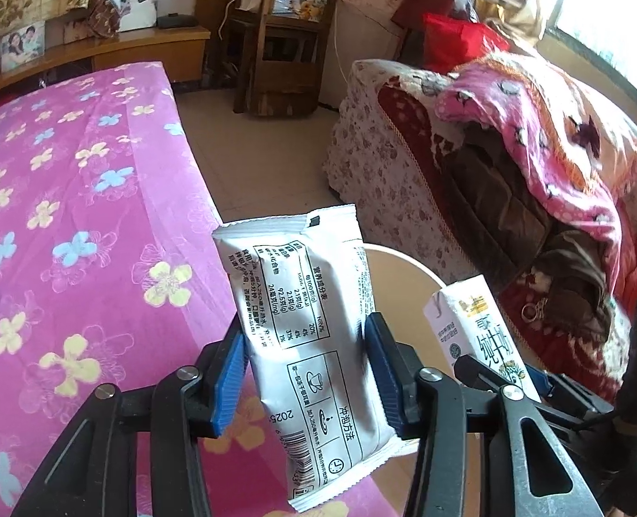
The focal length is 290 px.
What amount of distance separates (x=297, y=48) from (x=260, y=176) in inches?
32.43

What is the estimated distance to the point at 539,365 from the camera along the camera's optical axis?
16.65 inches

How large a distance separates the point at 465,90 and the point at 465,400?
0.576 metres

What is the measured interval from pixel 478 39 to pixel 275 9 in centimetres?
86.3

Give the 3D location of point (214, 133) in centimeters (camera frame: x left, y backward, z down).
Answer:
(44.7, -111.0, -53.9)

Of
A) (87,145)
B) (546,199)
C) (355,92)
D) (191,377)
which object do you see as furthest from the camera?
(355,92)

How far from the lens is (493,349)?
17.0 centimetres

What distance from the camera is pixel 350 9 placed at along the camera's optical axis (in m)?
1.049

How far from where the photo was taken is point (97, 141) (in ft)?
0.853

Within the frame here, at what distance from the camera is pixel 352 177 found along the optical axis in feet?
2.856

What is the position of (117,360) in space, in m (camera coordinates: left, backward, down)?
(0.127, -0.143, 0.066)

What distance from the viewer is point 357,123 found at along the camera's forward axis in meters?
0.770

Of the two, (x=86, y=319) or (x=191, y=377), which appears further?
(x=86, y=319)

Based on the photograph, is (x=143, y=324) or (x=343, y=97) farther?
(x=343, y=97)

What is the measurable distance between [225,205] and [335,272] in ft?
2.722

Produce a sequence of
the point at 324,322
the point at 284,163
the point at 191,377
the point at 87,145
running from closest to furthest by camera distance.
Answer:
the point at 191,377 < the point at 324,322 < the point at 87,145 < the point at 284,163

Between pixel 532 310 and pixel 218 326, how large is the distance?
53.9 cm

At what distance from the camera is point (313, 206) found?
96.6cm

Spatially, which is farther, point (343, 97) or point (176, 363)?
point (343, 97)

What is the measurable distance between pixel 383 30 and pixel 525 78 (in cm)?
107.7

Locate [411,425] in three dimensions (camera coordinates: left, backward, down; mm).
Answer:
(-26, -67, 46)

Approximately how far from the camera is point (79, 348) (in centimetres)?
13.6

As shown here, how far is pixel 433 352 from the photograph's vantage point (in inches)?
15.48
